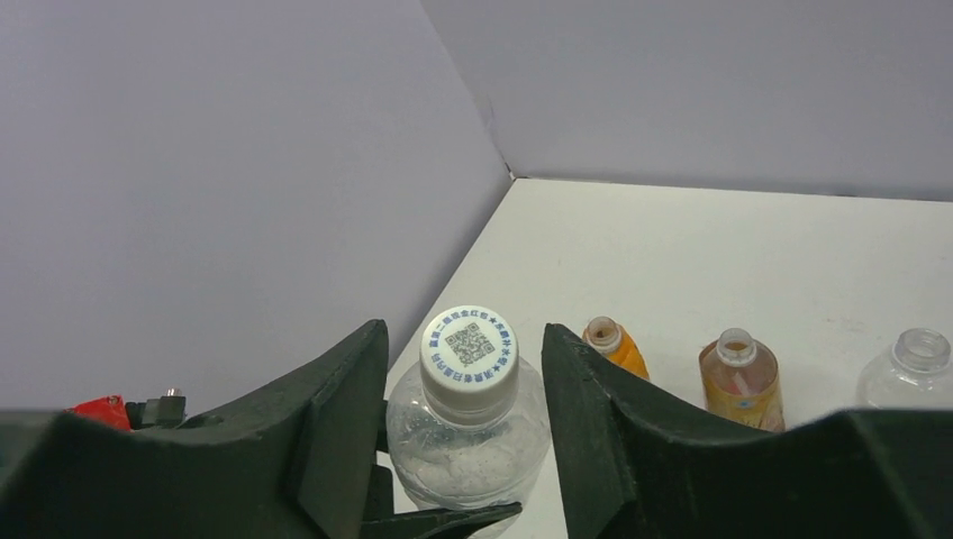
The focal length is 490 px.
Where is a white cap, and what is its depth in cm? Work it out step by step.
Position in the image: (468, 343)
Opposite edges: (469, 305), (469, 425)
Apparent size = 425 - 305 = 120 px
True size: about 3.8 cm
Depth = focal length * true size / apparent size = 490 * 3.8 / 120 = 15.5 cm
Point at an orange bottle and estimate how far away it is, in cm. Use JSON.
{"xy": [607, 336], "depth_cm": 44.3}
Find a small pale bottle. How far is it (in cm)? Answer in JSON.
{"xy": [905, 381], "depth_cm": 34.8}
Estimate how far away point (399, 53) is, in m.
0.746
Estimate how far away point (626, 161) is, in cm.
82.5
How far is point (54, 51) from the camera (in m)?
0.439
